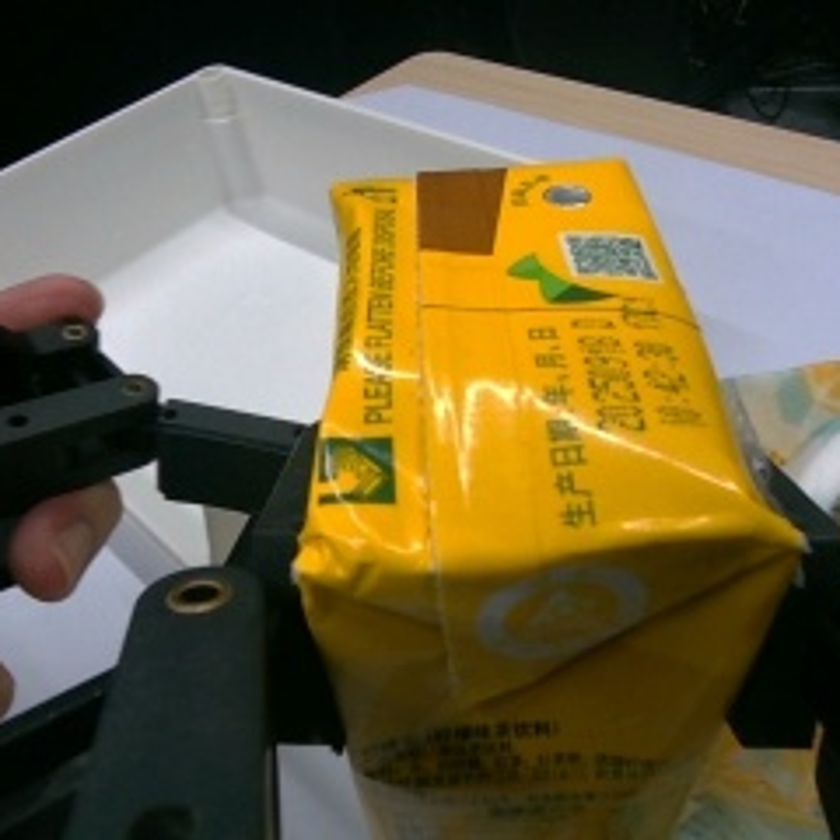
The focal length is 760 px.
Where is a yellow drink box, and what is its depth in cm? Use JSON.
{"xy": [551, 551], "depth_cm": 6.5}
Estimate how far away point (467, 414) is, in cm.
7.4
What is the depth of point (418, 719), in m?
0.077
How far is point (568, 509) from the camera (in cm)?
6.7
